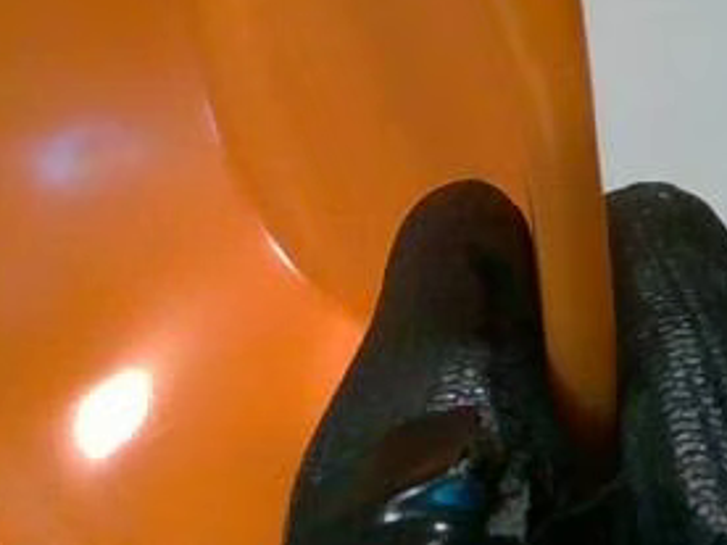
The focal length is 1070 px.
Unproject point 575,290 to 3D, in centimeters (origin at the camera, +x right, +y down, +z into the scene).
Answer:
(1.3, 0.1, 6.6)

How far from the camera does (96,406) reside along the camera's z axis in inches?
8.03

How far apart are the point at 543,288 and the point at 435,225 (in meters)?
0.015

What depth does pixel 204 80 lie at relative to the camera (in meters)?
0.191

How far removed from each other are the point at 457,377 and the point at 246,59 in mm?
125

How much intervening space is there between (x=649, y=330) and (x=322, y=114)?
0.107 meters

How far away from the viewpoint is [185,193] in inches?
7.80

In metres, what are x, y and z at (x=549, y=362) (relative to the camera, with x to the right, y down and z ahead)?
(0.012, 0.006, 0.069)

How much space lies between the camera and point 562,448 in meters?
0.067

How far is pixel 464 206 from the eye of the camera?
0.081 metres

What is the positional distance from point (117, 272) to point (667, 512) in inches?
6.13

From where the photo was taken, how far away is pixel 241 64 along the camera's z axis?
18.1cm

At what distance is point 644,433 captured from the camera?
2.52 inches

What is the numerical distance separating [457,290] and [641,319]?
0.040 ft

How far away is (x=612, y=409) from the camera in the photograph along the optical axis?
0.068 meters

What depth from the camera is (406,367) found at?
0.222 feet

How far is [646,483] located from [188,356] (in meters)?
0.145

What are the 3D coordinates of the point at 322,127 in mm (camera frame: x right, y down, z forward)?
(-6, -23, 169)
